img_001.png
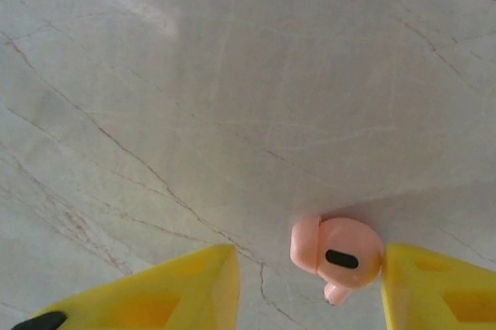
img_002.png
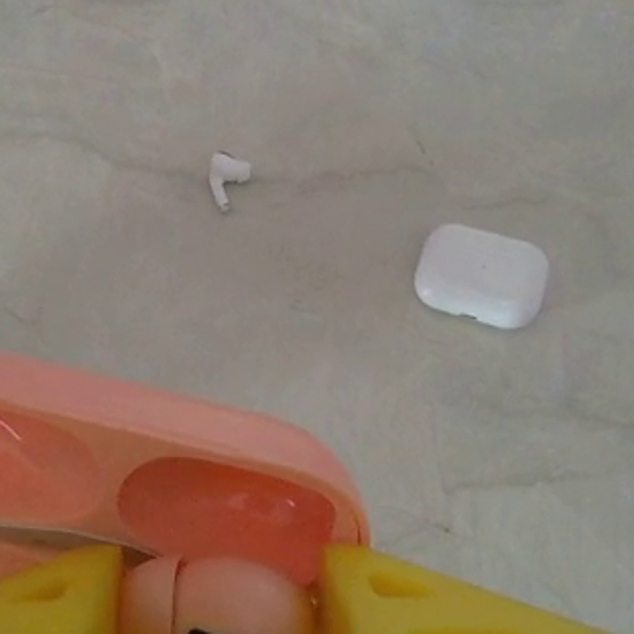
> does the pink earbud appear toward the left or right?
left
